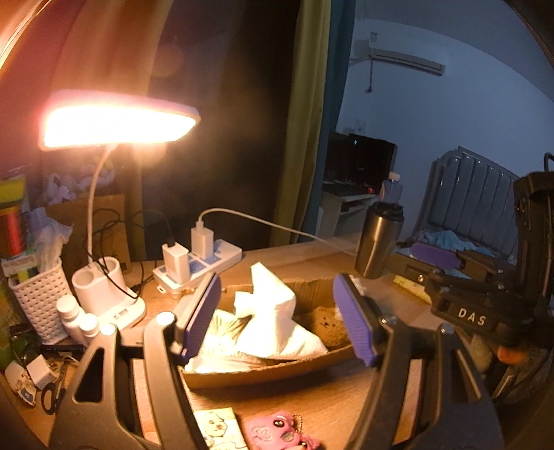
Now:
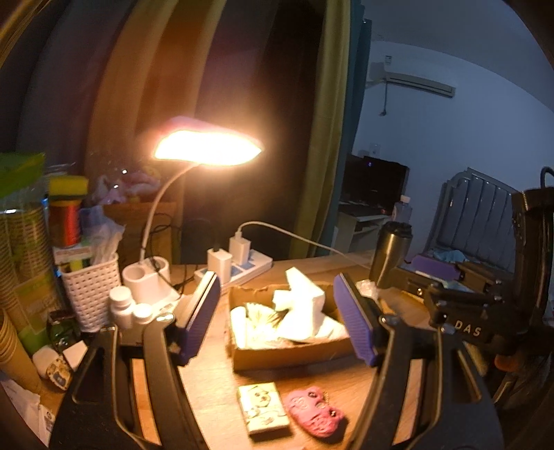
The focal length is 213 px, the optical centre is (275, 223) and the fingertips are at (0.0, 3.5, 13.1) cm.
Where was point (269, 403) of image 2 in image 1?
[225, 433]
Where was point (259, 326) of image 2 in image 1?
[216, 337]
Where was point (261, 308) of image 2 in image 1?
[221, 314]
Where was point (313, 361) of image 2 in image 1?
[284, 378]
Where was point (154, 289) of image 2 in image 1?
[106, 295]
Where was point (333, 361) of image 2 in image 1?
[309, 376]
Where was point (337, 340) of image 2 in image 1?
[311, 356]
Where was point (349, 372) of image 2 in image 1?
[328, 389]
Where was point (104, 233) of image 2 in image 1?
[45, 238]
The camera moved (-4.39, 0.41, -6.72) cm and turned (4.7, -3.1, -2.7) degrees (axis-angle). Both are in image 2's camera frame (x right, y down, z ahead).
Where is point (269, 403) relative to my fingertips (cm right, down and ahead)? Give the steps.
Same point in image 1: (225, 433)
Lens distortion: too large to triangulate
Depth ≈ 17.4 cm
Right of the camera ≈ -0.7 cm
Down from the camera ≈ 20.2 cm
From the fingertips = (right, down, depth) − fingertips = (-0.7, 20.2, 17.4) − (0.0, 3.5, 13.1) = (-0.7, 16.7, 4.3) cm
Between the fingers? no
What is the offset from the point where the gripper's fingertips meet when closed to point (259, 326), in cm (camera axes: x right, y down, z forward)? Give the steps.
Same point in image 1: (216, 337)
Lens distortion: too large to triangulate
Depth ≈ 27.9 cm
Right of the camera ≈ -2.3 cm
Down from the camera ≈ 14.9 cm
From the fingertips = (right, down, depth) − fingertips = (-2.3, 14.9, 27.9) − (0.0, 3.5, 13.1) = (-2.3, 11.4, 14.8) cm
Between the fingers? no
